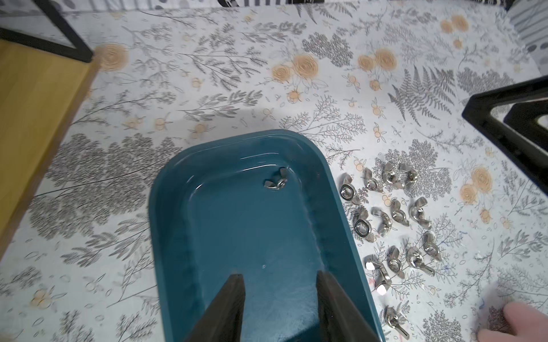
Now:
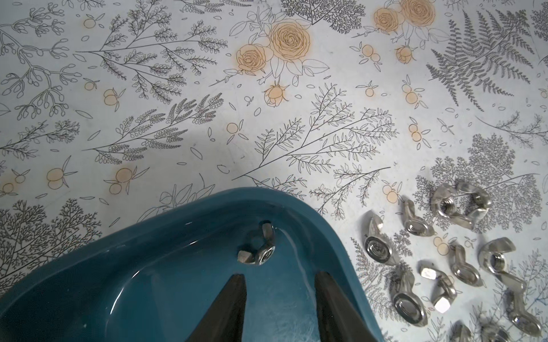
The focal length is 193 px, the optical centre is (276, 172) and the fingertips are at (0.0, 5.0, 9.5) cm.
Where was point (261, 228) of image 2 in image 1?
[279, 170]
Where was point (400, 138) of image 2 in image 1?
[367, 134]
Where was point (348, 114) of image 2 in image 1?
[336, 115]
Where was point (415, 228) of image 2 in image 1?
[371, 185]
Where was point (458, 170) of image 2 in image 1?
[401, 158]
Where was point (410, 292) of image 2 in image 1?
[364, 219]
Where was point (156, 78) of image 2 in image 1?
[223, 75]
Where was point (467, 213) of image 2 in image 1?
[404, 184]
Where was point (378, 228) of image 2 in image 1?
[349, 180]
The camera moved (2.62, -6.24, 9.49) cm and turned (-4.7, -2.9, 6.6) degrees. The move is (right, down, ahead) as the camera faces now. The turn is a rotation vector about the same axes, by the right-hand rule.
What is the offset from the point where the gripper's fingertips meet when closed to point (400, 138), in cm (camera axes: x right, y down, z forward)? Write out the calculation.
Same point in image 1: (367, 134)
Lens distortion: small
With the camera's turn undone = (367, 134) rotated by (4.7, 2.9, -6.6) degrees = (375, 105)
Parallax in y = 105 - 138 = -33 px
Pixels from centre = 105 - 172 = -67 px
Depth = (focal length × move down - pixels from centre × move ahead) / parallax = (193 × (-6.24) - (-67) × 9.49) / (-33) = (-1204.32 - (-635.83)) / (-33) = -568.49 / (-33) = 17.2 cm
Right of the camera ≈ 11.0 cm
Down from the camera ≈ -2.8 cm
From the fingertips = (right, down, depth) - fingertips = (11.0, -2.8, 17.2) - (0.0, 5.0, 9.5) = (11.0, -7.8, 7.7) cm
Between the fingers? no
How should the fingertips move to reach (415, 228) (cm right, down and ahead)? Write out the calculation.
Same point in image 1: (371, 185)
Lens distortion: small
With the camera's turn undone = (371, 185) rotated by (4.7, 2.9, -6.6) degrees = (383, 157)
Parallax in y = 157 - 228 = -71 px
Pixels from centre = 157 - 172 = -15 px
Depth = (focal length × move down - pixels from centre × move ahead) / parallax = (193 × (-6.24) - (-15) × 9.49) / (-71) = (-1204.32 - (-142.35)) / (-71) = -1061.97 / (-71) = 15.0 cm
Right of the camera ≈ 10.8 cm
Down from the camera ≈ 4.1 cm
From the fingertips = (right, down, depth) - fingertips = (10.8, 4.1, 15.0) - (0.0, 5.0, 9.5) = (10.8, -0.9, 5.5) cm
Between the fingers? no
